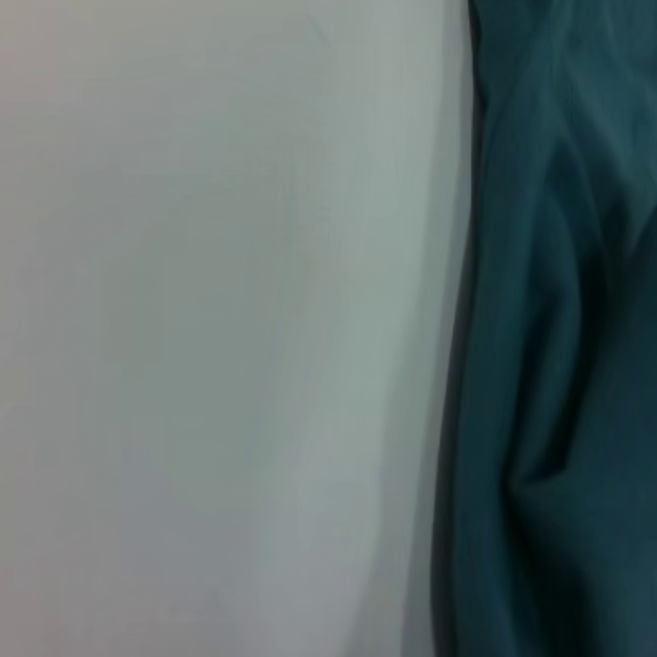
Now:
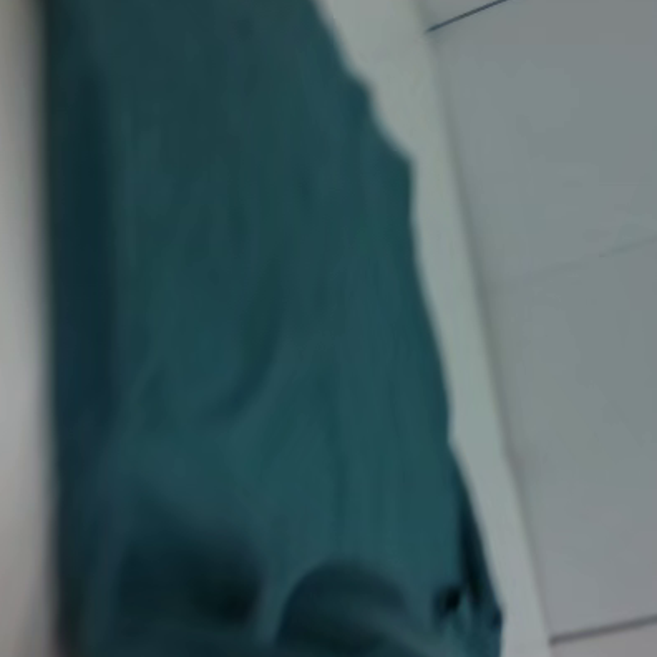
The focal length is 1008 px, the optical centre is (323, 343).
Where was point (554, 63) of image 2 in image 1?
out of view
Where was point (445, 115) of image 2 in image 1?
out of view
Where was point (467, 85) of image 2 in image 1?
out of view
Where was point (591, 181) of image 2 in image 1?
out of view
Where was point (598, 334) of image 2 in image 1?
out of view
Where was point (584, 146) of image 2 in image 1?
out of view
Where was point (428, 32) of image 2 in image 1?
out of view
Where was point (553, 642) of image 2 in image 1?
out of view
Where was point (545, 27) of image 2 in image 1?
out of view
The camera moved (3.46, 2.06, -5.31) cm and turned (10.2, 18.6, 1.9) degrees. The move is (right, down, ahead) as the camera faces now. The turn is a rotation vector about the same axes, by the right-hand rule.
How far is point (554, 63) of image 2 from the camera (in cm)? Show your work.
Match in image 1: out of view, so can't triangulate
Depth ≈ 123.9 cm
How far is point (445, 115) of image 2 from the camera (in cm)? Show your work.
Match in image 1: out of view, so can't triangulate
Depth ≈ 127.4 cm
